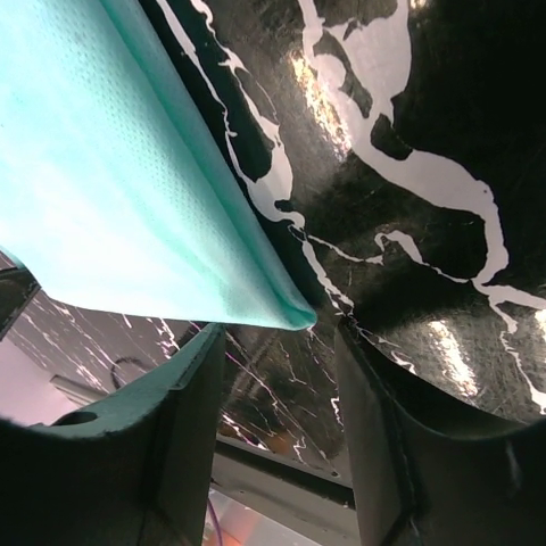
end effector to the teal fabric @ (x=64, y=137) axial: 3.4 cm
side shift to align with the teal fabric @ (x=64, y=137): 6.3 cm to the left
